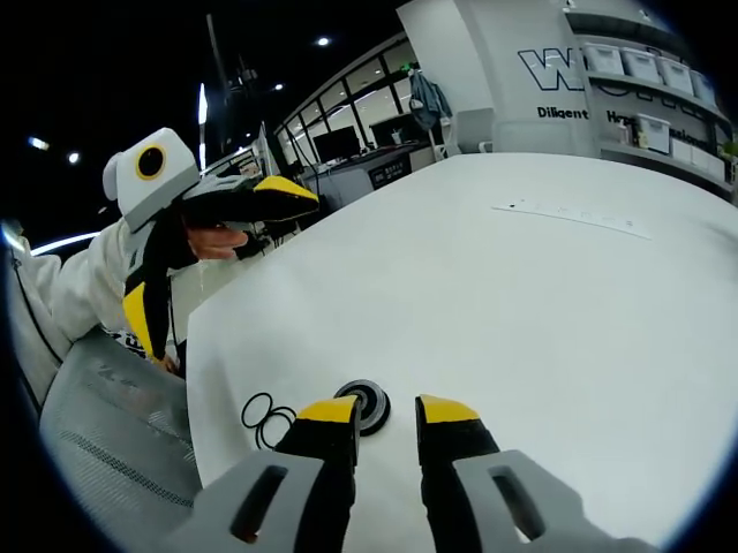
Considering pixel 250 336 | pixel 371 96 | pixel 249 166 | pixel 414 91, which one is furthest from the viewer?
pixel 249 166

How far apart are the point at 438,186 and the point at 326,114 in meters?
4.831

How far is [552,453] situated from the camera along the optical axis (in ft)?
0.305

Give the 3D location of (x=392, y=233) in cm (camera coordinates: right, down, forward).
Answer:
(2.0, -8.8, 42.4)

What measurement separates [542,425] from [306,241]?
0.560m

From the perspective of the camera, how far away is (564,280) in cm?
20.2

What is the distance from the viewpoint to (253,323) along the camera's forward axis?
33.2 cm

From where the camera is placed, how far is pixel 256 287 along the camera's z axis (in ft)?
1.429

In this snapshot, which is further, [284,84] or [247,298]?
[284,84]

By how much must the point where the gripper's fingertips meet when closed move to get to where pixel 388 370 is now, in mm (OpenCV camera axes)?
(1, 11, 71)

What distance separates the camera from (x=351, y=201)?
7.730 ft

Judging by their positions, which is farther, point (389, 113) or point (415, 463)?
point (389, 113)

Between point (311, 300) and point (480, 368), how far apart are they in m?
0.238

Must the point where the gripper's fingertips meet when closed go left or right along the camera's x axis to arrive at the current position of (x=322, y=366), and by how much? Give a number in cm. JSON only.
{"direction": "left", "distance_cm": 6.1}

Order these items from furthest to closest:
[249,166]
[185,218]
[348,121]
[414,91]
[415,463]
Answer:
[249,166]
[348,121]
[414,91]
[185,218]
[415,463]

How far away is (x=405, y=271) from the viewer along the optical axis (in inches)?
12.25

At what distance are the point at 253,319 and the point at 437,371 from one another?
11.44 inches

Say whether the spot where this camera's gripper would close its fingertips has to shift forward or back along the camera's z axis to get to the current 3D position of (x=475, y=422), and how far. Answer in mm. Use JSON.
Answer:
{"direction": "back", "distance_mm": 52}

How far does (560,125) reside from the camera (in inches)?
27.72

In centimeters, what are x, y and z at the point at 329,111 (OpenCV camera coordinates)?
(-104.7, -345.1, 392.0)

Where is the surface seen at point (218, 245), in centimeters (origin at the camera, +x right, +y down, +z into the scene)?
(-15.2, -3.5, 19.0)

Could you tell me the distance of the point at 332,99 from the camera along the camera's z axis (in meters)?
3.677

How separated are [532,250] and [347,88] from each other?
15.360 ft

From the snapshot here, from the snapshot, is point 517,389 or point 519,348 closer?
point 517,389

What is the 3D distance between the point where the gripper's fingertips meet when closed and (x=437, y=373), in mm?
66

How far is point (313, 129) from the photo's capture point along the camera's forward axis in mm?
4489

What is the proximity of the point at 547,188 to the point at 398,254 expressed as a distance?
0.364 metres
